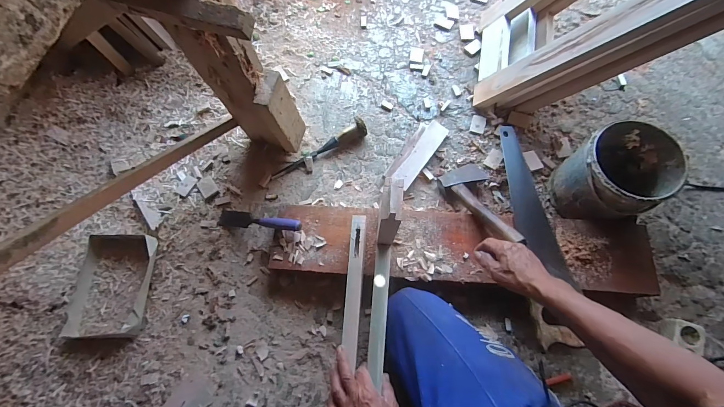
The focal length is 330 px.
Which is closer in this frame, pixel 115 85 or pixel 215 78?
pixel 215 78

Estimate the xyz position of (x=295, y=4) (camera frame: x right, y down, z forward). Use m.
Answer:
(-0.209, -0.629, 1.037)

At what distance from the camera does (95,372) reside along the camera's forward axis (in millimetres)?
680

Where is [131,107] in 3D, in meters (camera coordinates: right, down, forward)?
(-0.650, -0.271, 0.924)

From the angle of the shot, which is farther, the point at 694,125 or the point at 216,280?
the point at 694,125

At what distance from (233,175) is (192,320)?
13.94 inches

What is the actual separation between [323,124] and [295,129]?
0.491ft

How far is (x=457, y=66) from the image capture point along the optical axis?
95.5 cm

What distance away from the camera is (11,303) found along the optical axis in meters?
0.68

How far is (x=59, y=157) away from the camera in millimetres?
856

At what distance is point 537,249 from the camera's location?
72.0 centimetres

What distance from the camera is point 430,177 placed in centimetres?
84.7

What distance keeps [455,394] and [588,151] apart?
1.756 feet

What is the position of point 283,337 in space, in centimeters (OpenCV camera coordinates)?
(-17.7, 30.2, 74.2)

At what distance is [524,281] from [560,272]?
0.25 meters

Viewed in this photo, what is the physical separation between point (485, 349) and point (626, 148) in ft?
1.88

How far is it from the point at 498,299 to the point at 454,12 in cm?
85.2

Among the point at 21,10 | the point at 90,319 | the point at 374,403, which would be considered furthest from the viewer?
the point at 90,319

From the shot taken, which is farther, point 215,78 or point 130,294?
point 130,294

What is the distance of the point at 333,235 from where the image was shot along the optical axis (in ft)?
2.43

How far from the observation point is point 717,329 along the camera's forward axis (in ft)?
2.34

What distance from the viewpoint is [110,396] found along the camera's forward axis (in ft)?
2.21

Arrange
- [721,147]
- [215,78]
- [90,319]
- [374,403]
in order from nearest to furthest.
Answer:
[374,403] < [215,78] < [90,319] < [721,147]
